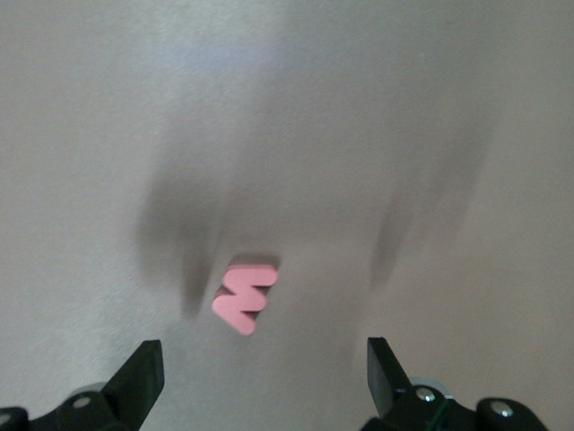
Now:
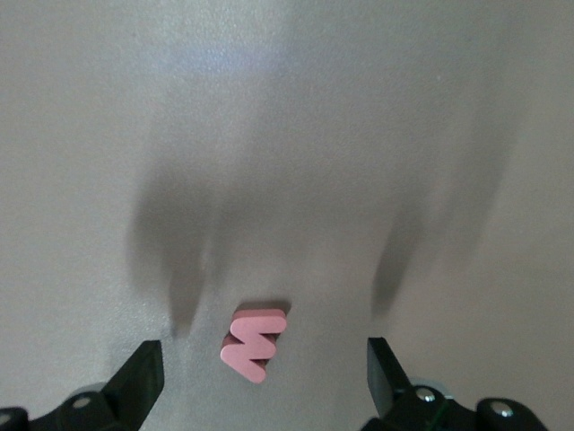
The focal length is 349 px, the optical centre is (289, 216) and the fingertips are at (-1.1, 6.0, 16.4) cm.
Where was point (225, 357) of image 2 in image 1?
[217, 308]
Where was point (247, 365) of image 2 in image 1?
[237, 317]
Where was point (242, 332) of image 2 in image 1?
[235, 284]
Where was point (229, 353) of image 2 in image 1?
[220, 304]
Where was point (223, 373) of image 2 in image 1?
[214, 325]
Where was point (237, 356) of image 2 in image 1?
[228, 308]
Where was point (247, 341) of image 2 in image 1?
[239, 293]
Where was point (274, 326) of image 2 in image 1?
[265, 279]
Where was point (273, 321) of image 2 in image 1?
[264, 274]
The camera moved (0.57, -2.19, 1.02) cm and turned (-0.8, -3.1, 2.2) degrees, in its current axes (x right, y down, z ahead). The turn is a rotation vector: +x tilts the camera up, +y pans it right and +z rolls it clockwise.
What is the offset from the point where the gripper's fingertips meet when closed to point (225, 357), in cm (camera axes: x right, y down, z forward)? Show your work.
In image 1: (217, 308)
Lens distortion: small
Without the rotation = (217, 308) rotated by (0.8, 3.1, -2.2) degrees = (240, 304)
Shift in y = 304 − 357 = -53 px
Pixels from centre = 304 − 216 = 88 px
Depth = (focal length × move down − pixels from centre × move ahead) / shift = (349 × (-2.19) − 88 × 1.02) / (-53) = (-764.31 − 89.76) / (-53) = -854.07 / (-53) = 16.1 cm
Right of the camera = (x − centre x) × depth / focal length = (225 − 289) × 16.1 / 349 = -3.0 cm
Down from the camera = (y − centre y) × depth / focal length = (357 − 216) × 16.1 / 349 = 6.5 cm
From the fingertips = (right, down, depth) − fingertips = (-3.0, 6.5, 16.1) − (-1.1, 6.0, 16.4) = (-1.9, 0.5, -0.3) cm
Between the fingers? yes
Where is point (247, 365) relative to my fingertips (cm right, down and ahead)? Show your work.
In image 1: (237, 317)
Lens distortion: small
Without the rotation = (237, 317) rotated by (0.8, 3.1, -2.2) degrees = (260, 313)
Shift in y = 313 − 365 = -52 px
Pixels from centre = 313 − 216 = 97 px
Depth = (focal length × move down − pixels from centre × move ahead) / shift = (349 × (-2.19) − 97 × 1.02) / (-52) = (-764.31 − 98.94) / (-52) = -863.25 / (-52) = 16.6 cm
Right of the camera = (x − centre x) × depth / focal length = (247 − 289) × 16.6 / 349 = -2.0 cm
Down from the camera = (y − centre y) × depth / focal length = (365 − 216) × 16.6 / 349 = 7.1 cm
From the fingertips = (right, down, depth) − fingertips = (-2.0, 7.1, 16.6) − (-1.1, 6.0, 16.4) = (-0.9, 1.1, 0.2) cm
Between the fingers? maybe
